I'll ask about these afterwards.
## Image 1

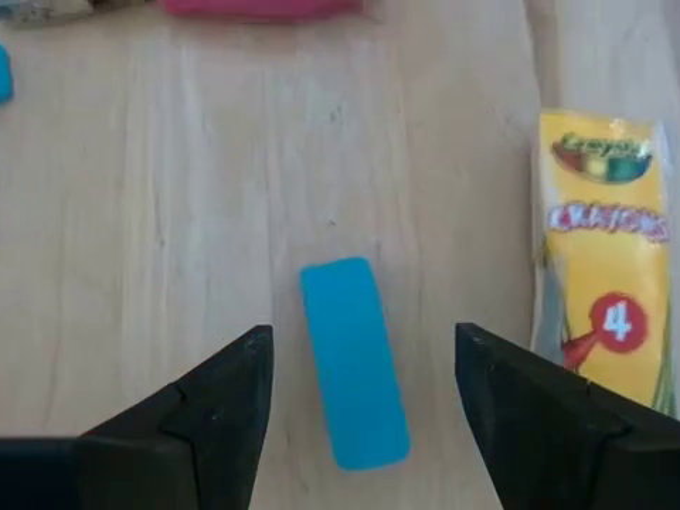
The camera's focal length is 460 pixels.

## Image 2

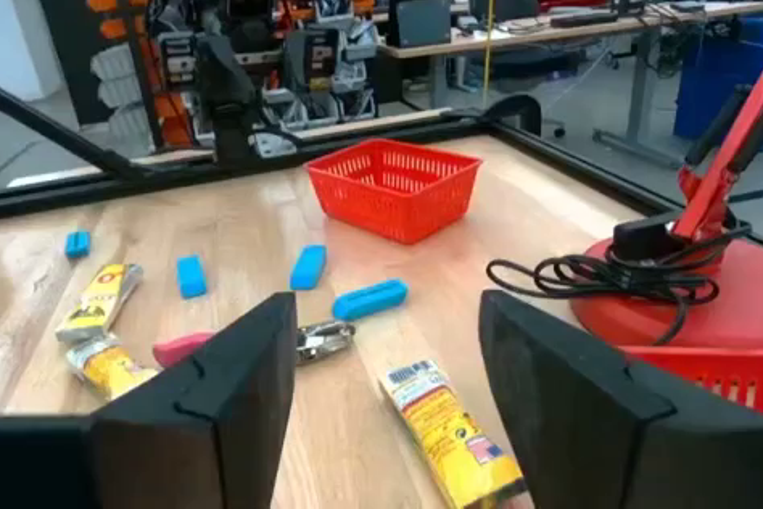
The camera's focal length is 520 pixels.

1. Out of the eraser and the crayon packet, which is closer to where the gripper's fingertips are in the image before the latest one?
The eraser.
